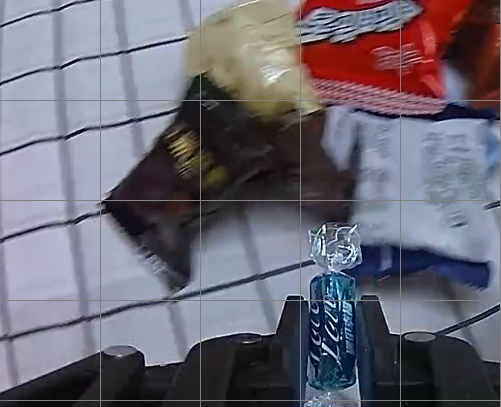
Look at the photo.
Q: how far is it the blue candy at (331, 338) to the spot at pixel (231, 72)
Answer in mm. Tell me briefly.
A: The distance is about 137 mm.
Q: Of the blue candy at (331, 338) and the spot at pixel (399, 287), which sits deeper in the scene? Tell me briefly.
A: The spot at pixel (399, 287), I'd say.
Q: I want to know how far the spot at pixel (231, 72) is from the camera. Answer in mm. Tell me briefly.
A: Around 238 mm.
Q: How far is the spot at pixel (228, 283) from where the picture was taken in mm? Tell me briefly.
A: Maybe 240 mm.
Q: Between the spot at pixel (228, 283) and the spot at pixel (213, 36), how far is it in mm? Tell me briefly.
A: Looks like 108 mm.
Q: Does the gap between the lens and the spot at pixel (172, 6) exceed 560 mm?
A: no
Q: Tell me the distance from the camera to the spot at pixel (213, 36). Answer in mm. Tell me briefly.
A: I'd say 248 mm.
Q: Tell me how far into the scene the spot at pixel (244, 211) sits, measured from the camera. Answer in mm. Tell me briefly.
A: Roughly 255 mm from the viewpoint.
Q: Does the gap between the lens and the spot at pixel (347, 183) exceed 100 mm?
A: yes
